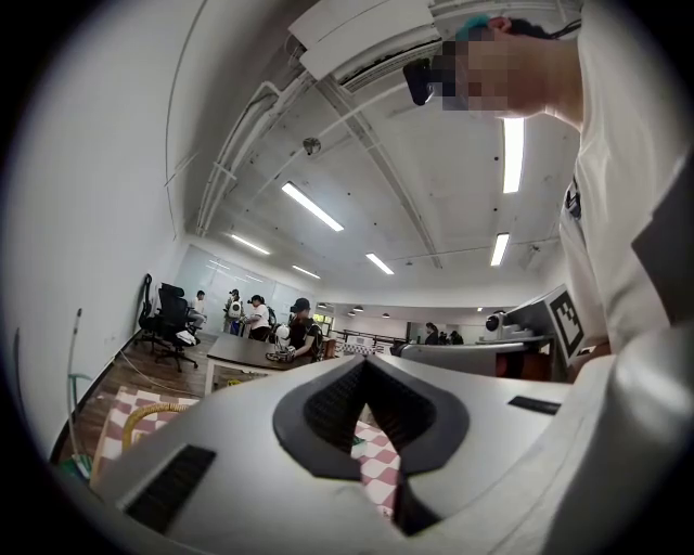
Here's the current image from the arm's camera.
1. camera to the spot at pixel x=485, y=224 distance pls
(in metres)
2.684 m
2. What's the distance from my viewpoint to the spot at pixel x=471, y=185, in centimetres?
204.2 cm
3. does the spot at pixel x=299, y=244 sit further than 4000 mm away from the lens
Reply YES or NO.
YES
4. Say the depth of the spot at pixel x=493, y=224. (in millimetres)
2603 mm
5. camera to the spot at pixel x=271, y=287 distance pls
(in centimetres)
498.6 cm
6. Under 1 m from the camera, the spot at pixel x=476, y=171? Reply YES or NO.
NO
